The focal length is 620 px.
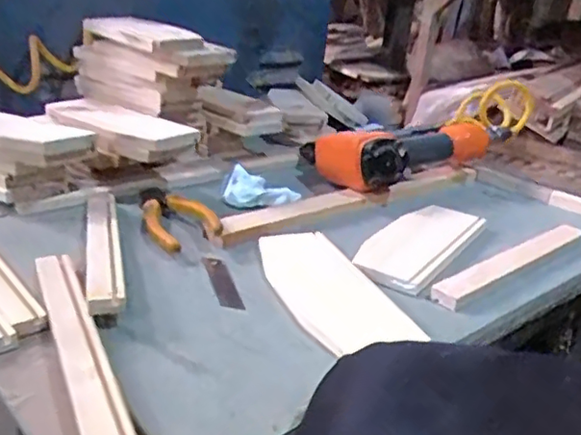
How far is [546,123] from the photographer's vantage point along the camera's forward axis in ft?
6.546

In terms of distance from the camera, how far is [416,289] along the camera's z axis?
489mm

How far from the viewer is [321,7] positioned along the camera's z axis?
1146 mm

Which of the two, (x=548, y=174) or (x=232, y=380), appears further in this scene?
(x=548, y=174)

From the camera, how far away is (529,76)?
2.116 m

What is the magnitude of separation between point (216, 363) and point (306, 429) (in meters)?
0.089

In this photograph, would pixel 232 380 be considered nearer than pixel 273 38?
Yes

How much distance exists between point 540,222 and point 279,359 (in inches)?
15.10

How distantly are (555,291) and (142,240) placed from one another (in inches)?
13.98

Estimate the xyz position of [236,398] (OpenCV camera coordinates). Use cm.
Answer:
(-3.1, 10.5, 35.6)

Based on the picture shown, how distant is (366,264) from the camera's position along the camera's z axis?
19.99 inches

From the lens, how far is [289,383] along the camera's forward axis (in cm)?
36.9

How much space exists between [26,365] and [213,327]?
0.118m

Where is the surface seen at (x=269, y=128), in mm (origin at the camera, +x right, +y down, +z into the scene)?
(-24, -103, 710)

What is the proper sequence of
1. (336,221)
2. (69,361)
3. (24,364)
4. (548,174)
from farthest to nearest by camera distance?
(548,174)
(336,221)
(24,364)
(69,361)

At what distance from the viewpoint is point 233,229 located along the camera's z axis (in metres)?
0.549

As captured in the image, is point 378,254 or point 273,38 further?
point 273,38

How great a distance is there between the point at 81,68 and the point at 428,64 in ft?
5.821

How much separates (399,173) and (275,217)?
155 millimetres

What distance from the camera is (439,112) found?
2.154 metres

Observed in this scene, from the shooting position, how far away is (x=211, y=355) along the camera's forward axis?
389mm

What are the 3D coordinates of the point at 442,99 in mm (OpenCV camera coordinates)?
(539, -416, 2175)

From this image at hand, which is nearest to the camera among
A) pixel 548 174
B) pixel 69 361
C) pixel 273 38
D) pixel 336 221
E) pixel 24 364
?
pixel 69 361
